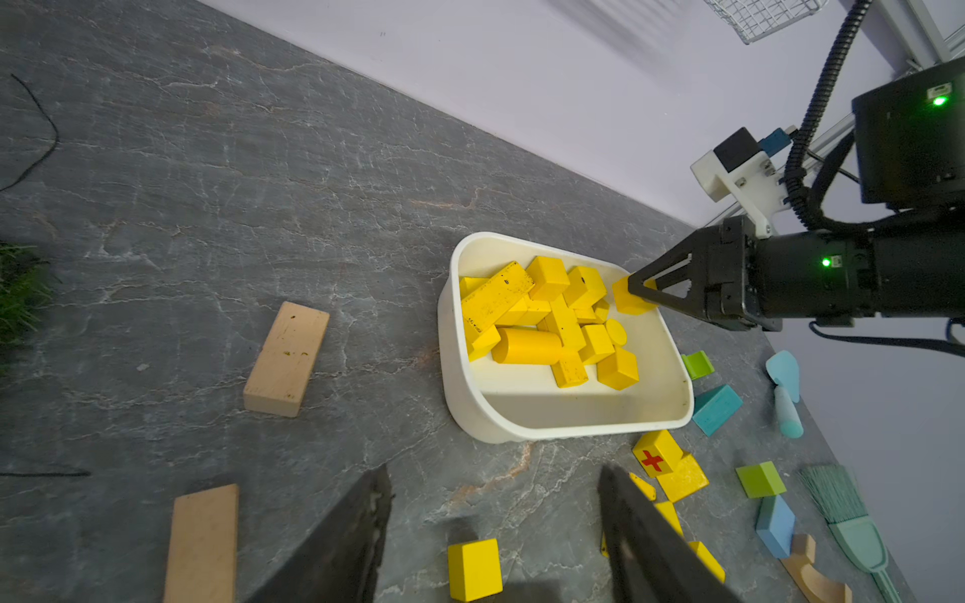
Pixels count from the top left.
Which side of the light blue block @ (x=718, y=403) is its near side to the gripper, right or left, as the camera sees it?
=> left
Taking error as where the robot ended minus where it should be, in image x increasing rightward: if it should be at the small yellow cube @ (x=474, y=568) but ended at the green block @ (x=762, y=482), is the error positive or negative?
=> positive
In a depth image where larger numbers mean farther from the camera, which would have the smaller value, the green block @ (x=762, y=482) or the small yellow cube @ (x=474, y=568)?
=> the small yellow cube
If this image were projected onto a thin screen and watched from behind the screen, would the small yellow cube @ (x=474, y=568) appear to the left or right of the light blue block @ (x=718, y=403)?
=> right
Should the photographer's focus distance for the light blue block @ (x=718, y=403) be set nearer or farther compared with that for the small yellow cube @ (x=474, y=568)?
=> farther
